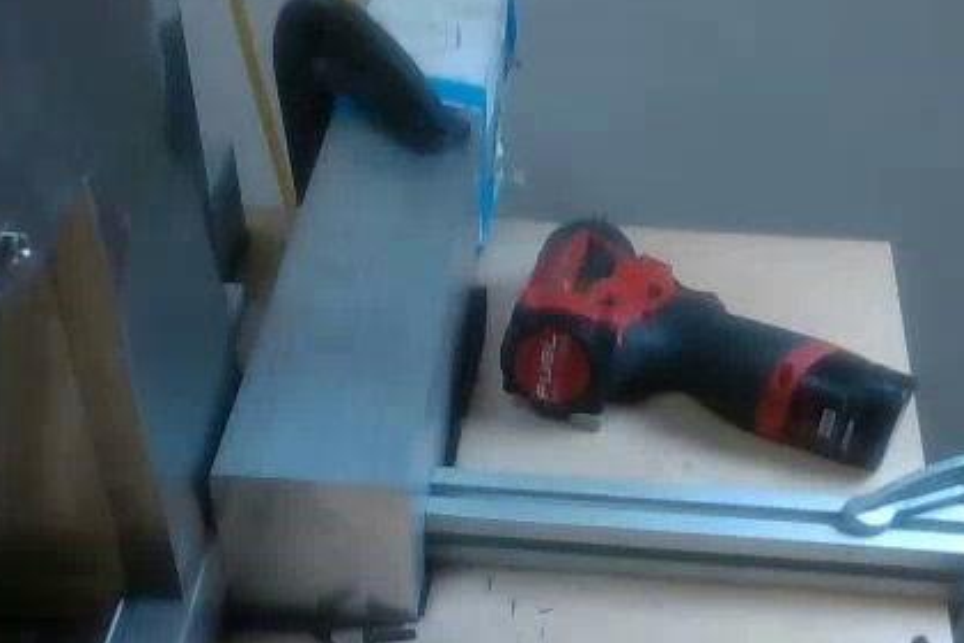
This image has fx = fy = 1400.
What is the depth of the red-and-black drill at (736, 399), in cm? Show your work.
Real span ≈ 18.1 cm
Endpoints: (525, 292), (870, 467)
Span in the image = √((870 - 525)² + (467 - 292)²) = 387 px
Depth = focal length · real span / span in the image = 1400 · 18.1 / 387 = 65.5 cm
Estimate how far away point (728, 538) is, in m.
0.593
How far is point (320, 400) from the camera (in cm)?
57.1
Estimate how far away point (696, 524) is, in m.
0.597
